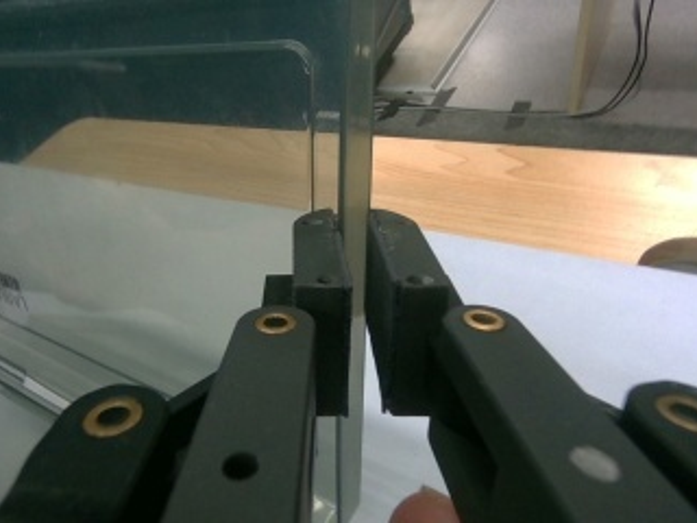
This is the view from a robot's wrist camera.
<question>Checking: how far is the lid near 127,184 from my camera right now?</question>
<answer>0.16 metres</answer>
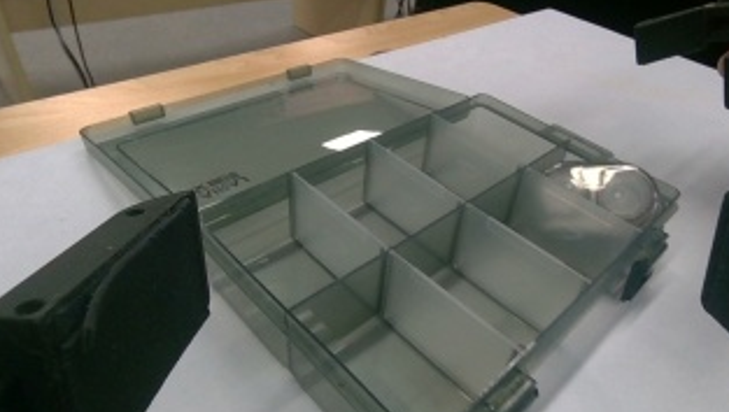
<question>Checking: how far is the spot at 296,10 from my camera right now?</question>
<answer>2.34 metres</answer>
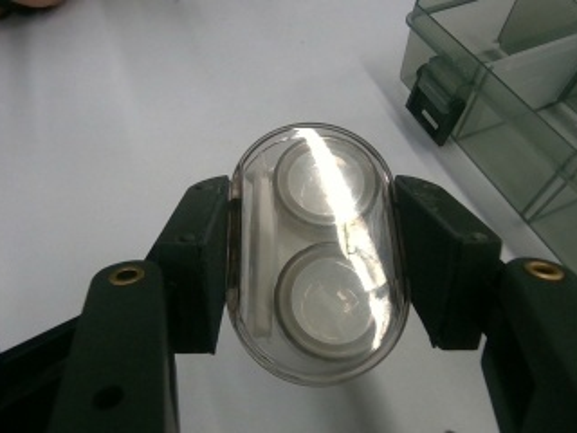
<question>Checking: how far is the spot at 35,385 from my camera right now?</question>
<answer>0.06 metres</answer>
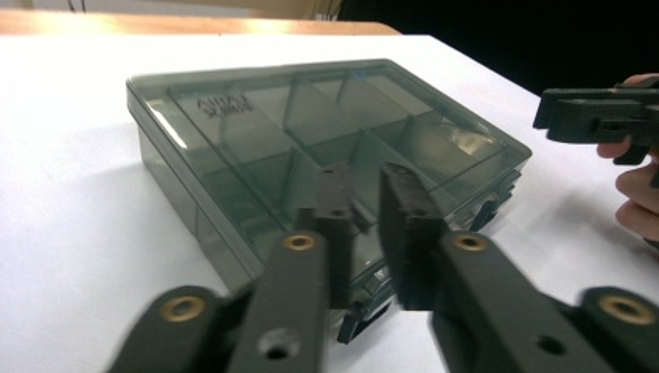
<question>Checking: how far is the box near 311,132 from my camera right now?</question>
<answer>0.17 metres</answer>
